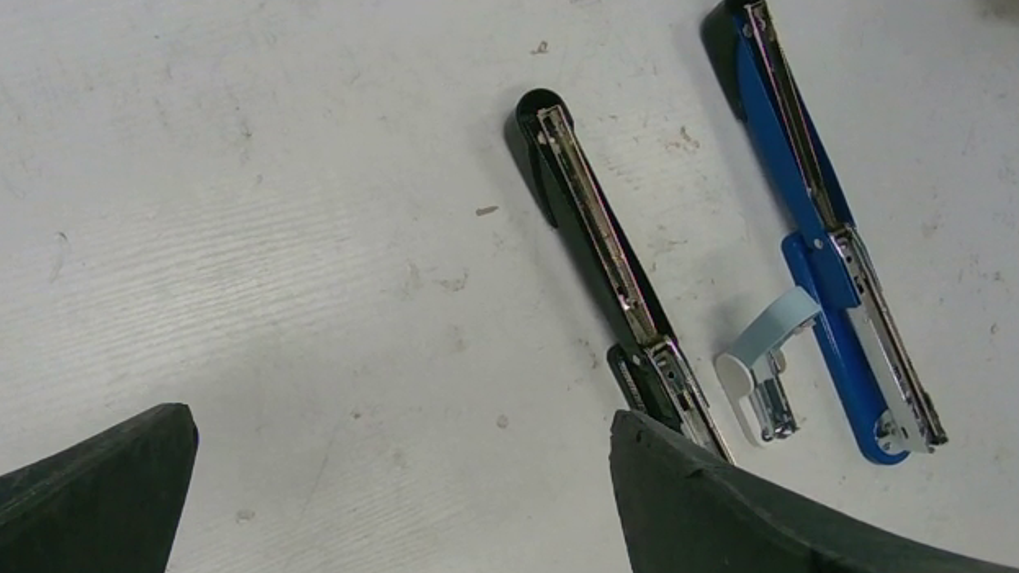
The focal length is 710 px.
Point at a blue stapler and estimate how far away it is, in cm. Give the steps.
Position in the image: (888, 405)
Edges: (721, 5), (907, 453)
Apparent size = √((907 - 721)² + (453 - 5)²) = 485 px
Real size ≈ 27.5 cm
Depth = focal length · real size / apparent size = 710 · 27.5 / 485 = 40.3 cm
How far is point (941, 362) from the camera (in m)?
0.440
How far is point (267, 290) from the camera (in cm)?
34.2
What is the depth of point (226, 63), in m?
0.337
